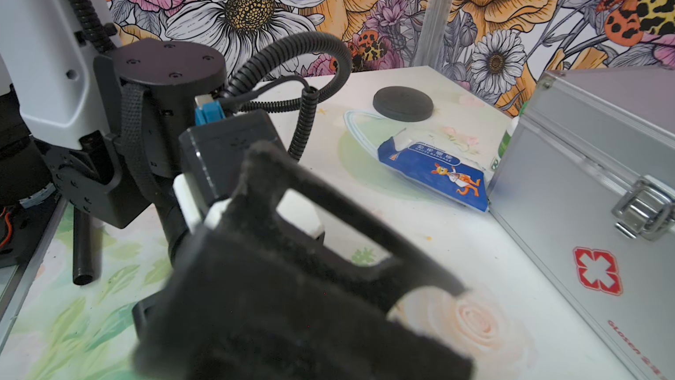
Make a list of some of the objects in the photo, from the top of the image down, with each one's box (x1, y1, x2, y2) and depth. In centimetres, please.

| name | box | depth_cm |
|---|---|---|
| black round disc | [373, 86, 434, 122] | 54.4 |
| blue snack packet | [378, 137, 488, 212] | 36.7 |

